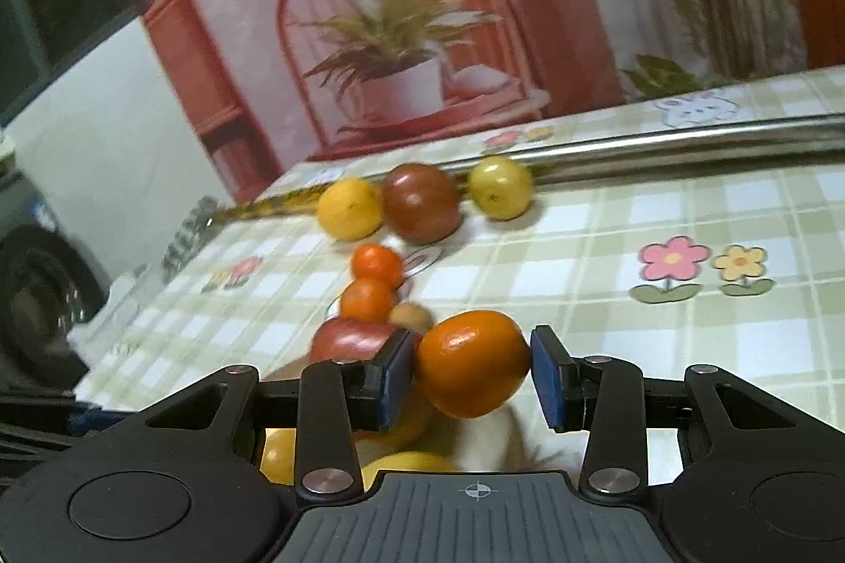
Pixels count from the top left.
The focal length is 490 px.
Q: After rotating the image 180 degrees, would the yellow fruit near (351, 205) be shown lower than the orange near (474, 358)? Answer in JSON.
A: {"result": "yes"}
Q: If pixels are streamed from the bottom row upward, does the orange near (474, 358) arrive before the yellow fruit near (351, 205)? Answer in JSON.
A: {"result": "yes"}
